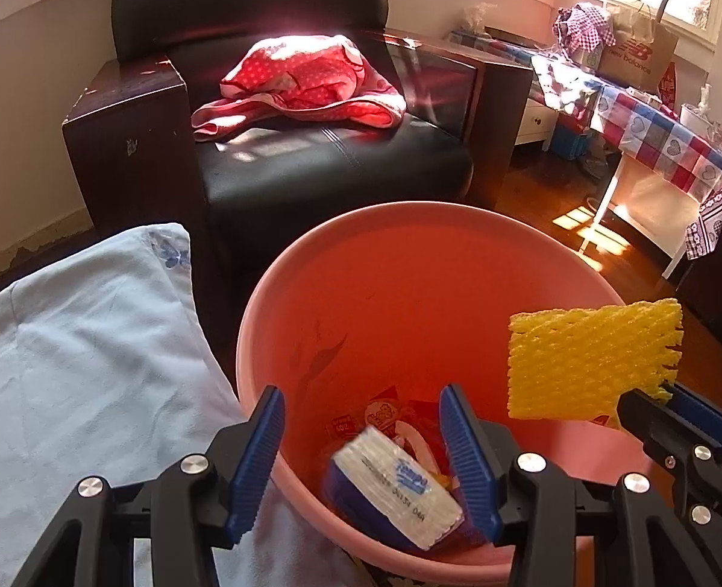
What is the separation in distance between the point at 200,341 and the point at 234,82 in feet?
2.169

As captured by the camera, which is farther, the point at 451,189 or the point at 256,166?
the point at 451,189

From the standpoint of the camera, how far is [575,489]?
0.068m

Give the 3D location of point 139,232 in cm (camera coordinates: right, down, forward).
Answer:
(-17.2, -4.8, 24.9)

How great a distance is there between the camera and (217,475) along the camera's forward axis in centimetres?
7.6

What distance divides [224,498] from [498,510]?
0.197 ft

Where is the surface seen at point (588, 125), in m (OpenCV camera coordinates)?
(0.813, -0.608, 1.053)

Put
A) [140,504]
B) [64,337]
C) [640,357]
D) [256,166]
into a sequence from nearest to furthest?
[140,504]
[640,357]
[64,337]
[256,166]

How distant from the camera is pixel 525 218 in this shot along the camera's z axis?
1.194 m

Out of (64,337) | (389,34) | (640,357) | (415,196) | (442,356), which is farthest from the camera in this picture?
(389,34)

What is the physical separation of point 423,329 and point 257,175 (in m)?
0.413

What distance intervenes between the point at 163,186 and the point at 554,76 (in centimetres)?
134.3

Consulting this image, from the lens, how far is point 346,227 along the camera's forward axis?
0.226m

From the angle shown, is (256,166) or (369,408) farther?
(256,166)

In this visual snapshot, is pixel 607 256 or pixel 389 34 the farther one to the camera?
pixel 607 256

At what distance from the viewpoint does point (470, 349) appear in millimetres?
305

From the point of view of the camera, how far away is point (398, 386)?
0.352 metres

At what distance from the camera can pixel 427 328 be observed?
0.306 meters

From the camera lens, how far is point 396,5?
3.715 feet

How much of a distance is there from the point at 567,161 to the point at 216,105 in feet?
5.678

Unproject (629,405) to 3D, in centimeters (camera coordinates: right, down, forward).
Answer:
(10.7, 4.4, 11.5)

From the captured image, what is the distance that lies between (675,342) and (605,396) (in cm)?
3.7

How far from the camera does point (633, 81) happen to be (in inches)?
40.60
